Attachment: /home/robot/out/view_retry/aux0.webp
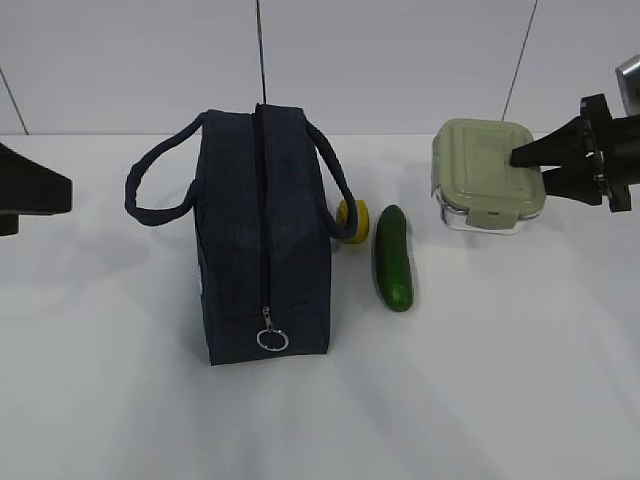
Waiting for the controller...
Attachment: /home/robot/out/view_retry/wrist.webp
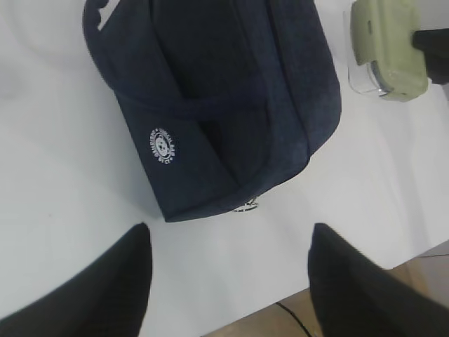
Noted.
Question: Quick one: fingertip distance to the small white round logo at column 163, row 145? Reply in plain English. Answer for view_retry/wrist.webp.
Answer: The small white round logo at column 163, row 145 is located 11.3 centimetres from the end effector's fingertips.

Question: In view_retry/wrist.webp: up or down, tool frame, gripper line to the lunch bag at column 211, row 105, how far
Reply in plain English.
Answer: For the arm to point straight at the lunch bag at column 211, row 105, its up/down shift in the gripper's own frame is 3.9 centimetres up.

